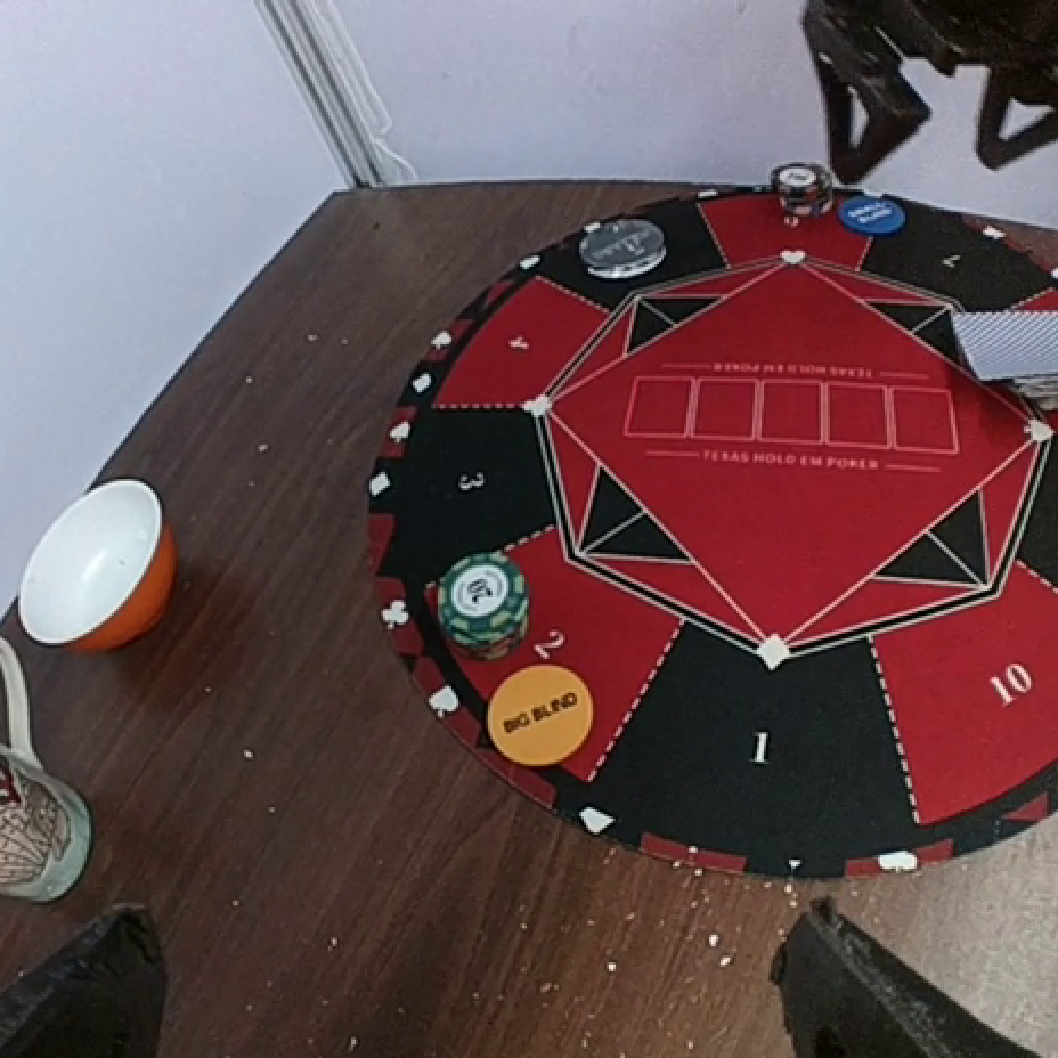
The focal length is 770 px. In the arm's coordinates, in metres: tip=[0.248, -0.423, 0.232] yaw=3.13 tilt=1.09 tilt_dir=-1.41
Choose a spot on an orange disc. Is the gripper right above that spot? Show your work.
Orange disc: at (541, 707)
Going straight down, the gripper lands at: (651, 1014)
Gap right in the image: about -0.038 m
Gap up in the image: about 0.138 m
Image right, in the arm's axes = (cos(yaw), sin(yaw)) = (cos(3.13), sin(3.13)) = (-1.000, 0.012)
Image up, in the arm's axes = (-sin(yaw), cos(yaw)) = (-0.012, -1.000)
Move = gap right * image right + gap up * image up = -0.038 * (-1.000, 0.012) + 0.138 * (-0.012, -1.000) = (0.036, -0.138) m
Target = tip + move = (0.248, -0.423) + (0.036, -0.138) = (0.284, -0.561) m
Distance to move = sqrt(0.036^2 + (-0.138)^2) = 0.143 m
Lined up (within 0.02 m)? 0.143 >= 0.02, so no
